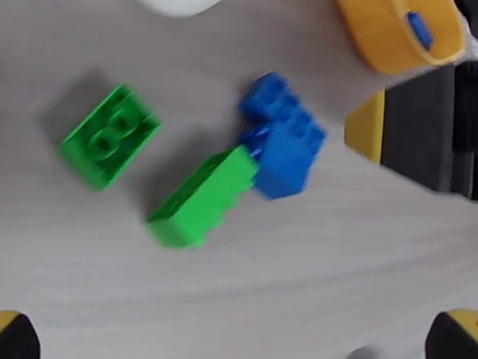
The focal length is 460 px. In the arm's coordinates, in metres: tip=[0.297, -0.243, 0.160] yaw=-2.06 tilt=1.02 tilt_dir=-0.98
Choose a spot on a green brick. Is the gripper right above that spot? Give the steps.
Green brick: at (114, 132)
Going straight down, the gripper lands at: (34, 314)
Error right in the image ~ 0.029 m
Error up in the image ~ 0.096 m
Image right, in the arm's axes = (cos(yaw), sin(yaw)) = (cos(-2.06), sin(-2.06)) = (-0.470, -0.883)
Image up, in the arm's axes = (-sin(yaw), cos(yaw)) = (0.883, -0.470)
Move = error right * image right + error up * image up = 0.029 * (-0.470, -0.883) + 0.096 * (0.883, -0.470) = (0.071, -0.071) m
Goal = tip + move = (0.297, -0.243) + (0.071, -0.071) = (0.368, -0.314) m
Distance to move = sqrt(0.071**2 + (-0.071)**2) = 0.100 m
Lined up (within 0.02 m)? 0.100 >= 0.02, so no
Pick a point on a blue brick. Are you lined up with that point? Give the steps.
Blue brick: at (283, 149)
Going straight down, the gripper lands at: (34, 314)
Error right in the image ~ 0.135 m
Error up in the image ~ 0.106 m
Image right, in the arm's axes = (cos(yaw), sin(yaw)) = (cos(-2.06), sin(-2.06)) = (-0.470, -0.883)
Image up, in the arm's axes = (-sin(yaw), cos(yaw)) = (0.883, -0.470)
Move = error right * image right + error up * image up = 0.135 * (-0.470, -0.883) + 0.106 * (0.883, -0.470) = (0.030, -0.169) m
Goal = tip + move = (0.297, -0.243) + (0.030, -0.169) = (0.327, -0.412) m
Distance to move = sqrt(0.030**2 + (-0.169)**2) = 0.172 m
Lined up (within 0.02 m)? 0.172 >= 0.02, so no
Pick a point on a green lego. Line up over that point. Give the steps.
Green lego: at (186, 218)
Going straight down, the gripper lands at: (34, 314)
Error right in the image ~ 0.067 m
Error up in the image ~ 0.055 m
Image right, in the arm's axes = (cos(yaw), sin(yaw)) = (cos(-2.06), sin(-2.06)) = (-0.470, -0.883)
Image up, in the arm's axes = (-sin(yaw), cos(yaw)) = (0.883, -0.470)
Move = error right * image right + error up * image up = 0.067 * (-0.470, -0.883) + 0.055 * (0.883, -0.470) = (0.017, -0.085) m
Goal = tip + move = (0.297, -0.243) + (0.017, -0.085) = (0.314, -0.328) m
Distance to move = sqrt(0.017**2 + (-0.085)**2) = 0.087 m
Lined up already (within 0.02 m)? 0.087 >= 0.02, so no
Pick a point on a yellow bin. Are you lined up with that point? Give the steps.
Yellow bin: at (405, 24)
Going straight down, the gripper lands at: (34, 314)
Error right in the image ~ 0.250 m
Error up in the image ~ 0.228 m
Image right, in the arm's axes = (cos(yaw), sin(yaw)) = (cos(-2.06), sin(-2.06)) = (-0.470, -0.883)
Image up, in the arm's axes = (-sin(yaw), cos(yaw)) = (0.883, -0.470)
Move = error right * image right + error up * image up = 0.250 * (-0.470, -0.883) + 0.228 * (0.883, -0.470) = (0.084, -0.328) m
Goal = tip + move = (0.297, -0.243) + (0.084, -0.328) = (0.381, -0.571) m
Distance to move = sqrt(0.084**2 + (-0.328)**2) = 0.339 m
Lined up (within 0.02 m)? 0.339 >= 0.02, so no
